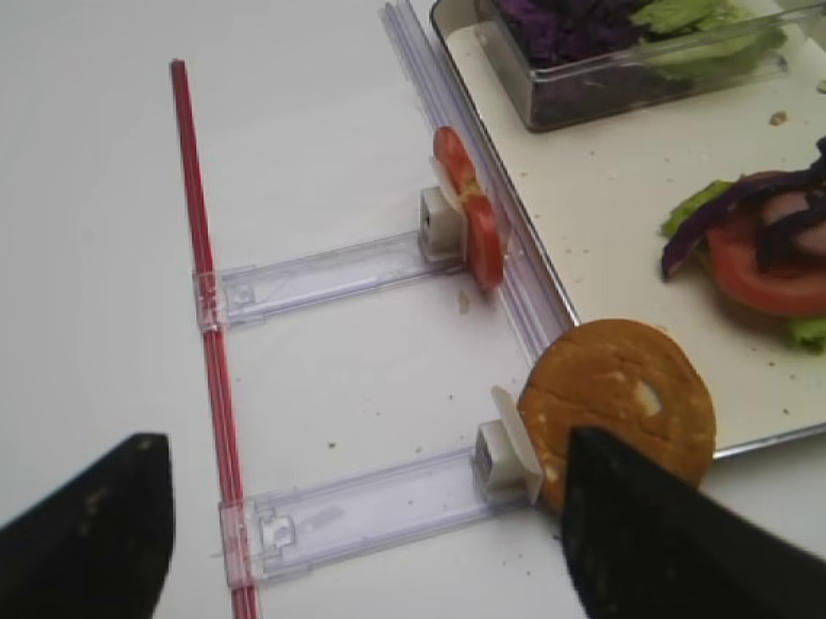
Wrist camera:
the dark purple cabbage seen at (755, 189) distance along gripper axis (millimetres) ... 255
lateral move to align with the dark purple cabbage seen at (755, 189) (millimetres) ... 199 to the right
